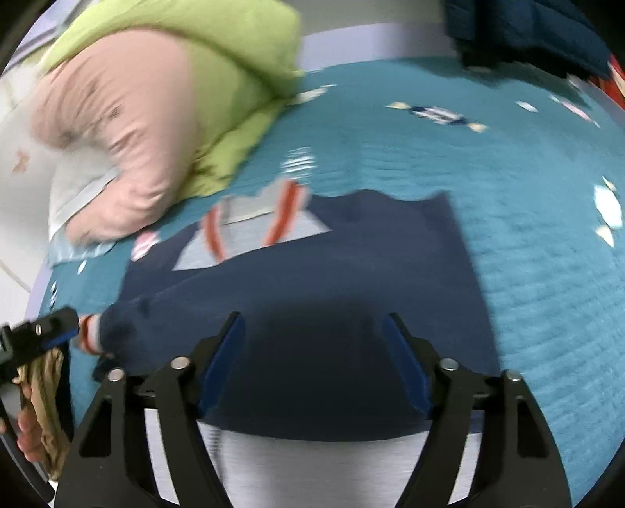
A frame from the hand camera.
Please estimate how far the spot at 424,101 lies from the spot at 463,136.
Options: 6.7 centimeters | 13.2 centimeters
13.2 centimeters
Depth reading at the spot at 318,373?
Options: 62.5 centimeters | 30.4 centimeters | 14.8 centimeters
14.8 centimeters
Less than 22 centimeters between the lens and the spot at 403,411?
Options: Yes | No
Yes
what depth is the spot at 424,101 at
Options: 68.3 centimeters | 142.7 centimeters | 298.4 centimeters | 32.7 centimeters
32.7 centimeters
